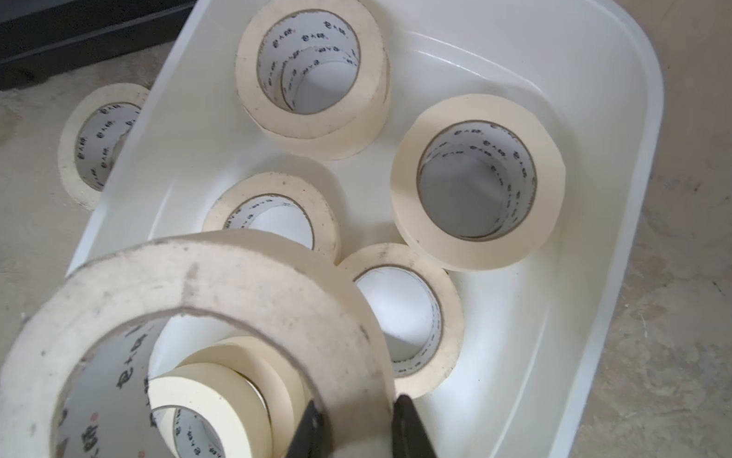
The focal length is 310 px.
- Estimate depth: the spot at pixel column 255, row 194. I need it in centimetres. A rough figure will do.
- Around 26 cm
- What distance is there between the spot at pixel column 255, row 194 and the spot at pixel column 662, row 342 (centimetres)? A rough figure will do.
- Around 36 cm
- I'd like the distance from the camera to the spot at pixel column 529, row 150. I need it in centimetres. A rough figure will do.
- Around 22 cm
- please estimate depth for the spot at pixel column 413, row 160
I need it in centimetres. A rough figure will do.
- Around 22 cm
